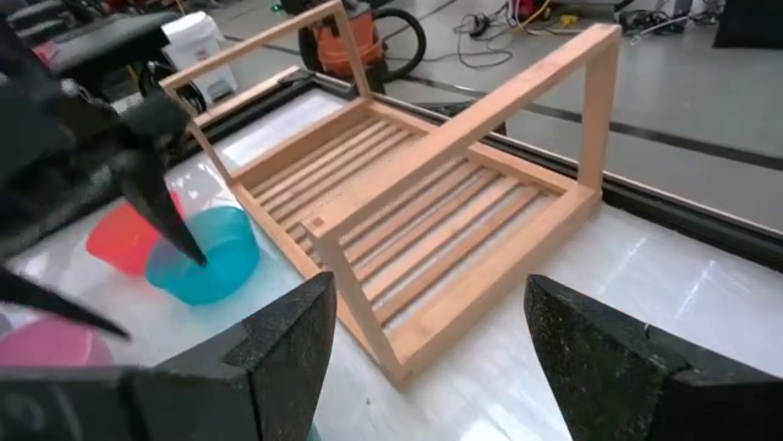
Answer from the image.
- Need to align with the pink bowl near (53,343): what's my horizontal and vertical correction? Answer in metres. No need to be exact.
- Left: 0.33 m / down: 0.17 m.
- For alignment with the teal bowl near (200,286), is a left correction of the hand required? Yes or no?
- Yes.
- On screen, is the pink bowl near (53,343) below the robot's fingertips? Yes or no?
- Yes.
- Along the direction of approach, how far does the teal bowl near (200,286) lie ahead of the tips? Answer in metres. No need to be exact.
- 0.28 m.
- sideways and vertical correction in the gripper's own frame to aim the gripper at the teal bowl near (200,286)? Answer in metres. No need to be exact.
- Left: 0.23 m / down: 0.16 m.
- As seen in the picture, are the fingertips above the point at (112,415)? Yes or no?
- Yes.
